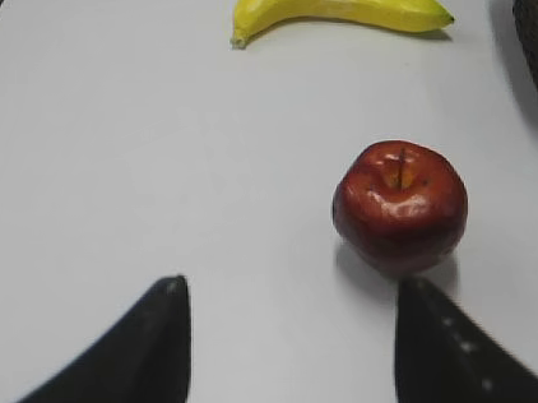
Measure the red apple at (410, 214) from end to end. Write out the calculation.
Actual size ≈ 6.9 cm
Opposite edges: (356, 160), (449, 253)
Apparent size = √((449 - 356)² + (253 - 160)²) = 132 px
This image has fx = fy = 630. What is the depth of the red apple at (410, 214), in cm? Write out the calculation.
Distance = focal length · actual size / apparent size = 630 · 6.9 / 132 = 32.9 cm
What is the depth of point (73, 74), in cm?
48.3
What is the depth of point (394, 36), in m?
0.510
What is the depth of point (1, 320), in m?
0.356
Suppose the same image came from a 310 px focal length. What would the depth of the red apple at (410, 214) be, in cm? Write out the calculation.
Distance = focal length · actual size / apparent size = 310 · 6.9 / 132 = 16.2 cm
